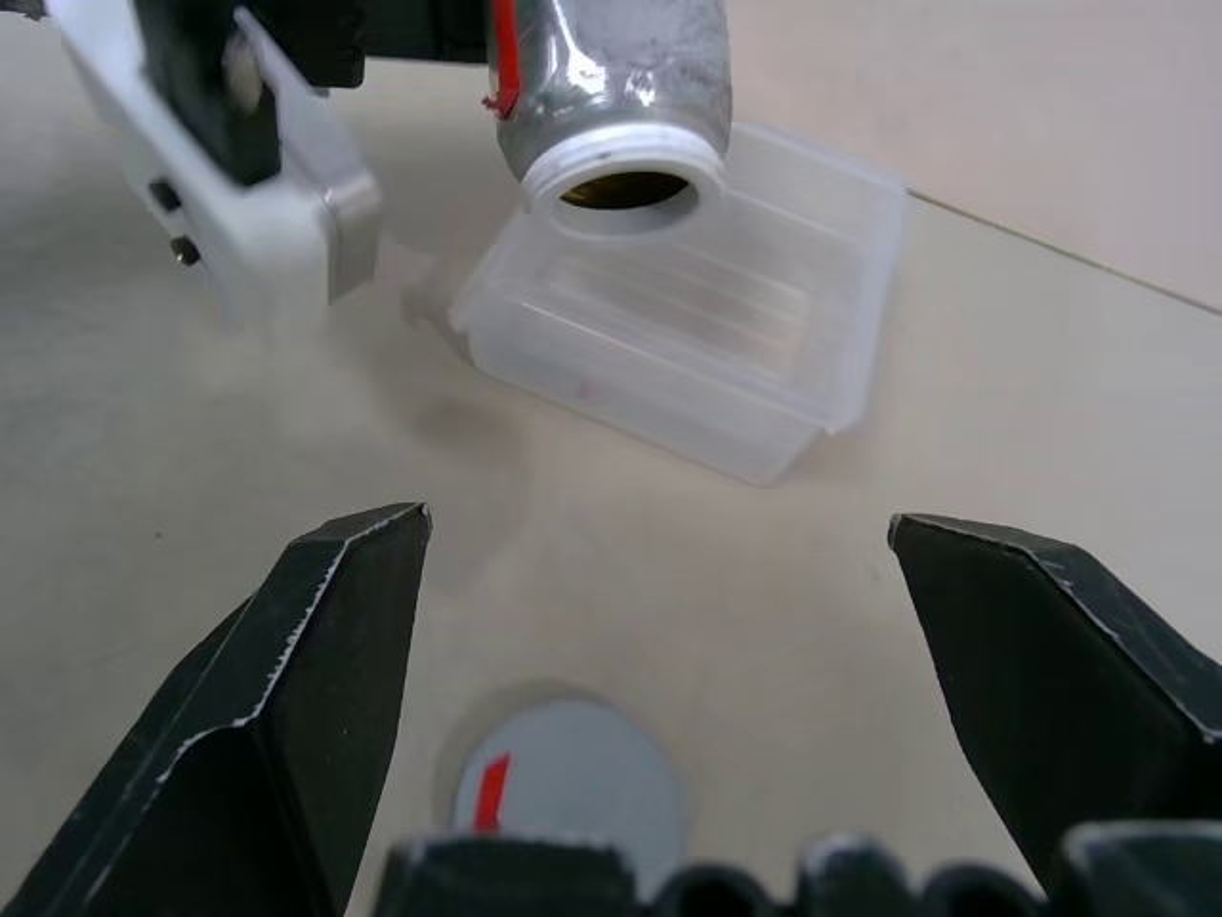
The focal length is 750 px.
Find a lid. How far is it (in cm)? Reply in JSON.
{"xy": [568, 791], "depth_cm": 17.0}
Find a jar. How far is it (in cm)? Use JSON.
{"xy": [606, 81], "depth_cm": 13.8}
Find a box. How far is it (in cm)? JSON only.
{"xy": [711, 329], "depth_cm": 25.3}
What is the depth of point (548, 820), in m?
0.166
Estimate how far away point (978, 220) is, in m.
0.318
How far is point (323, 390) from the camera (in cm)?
21.6
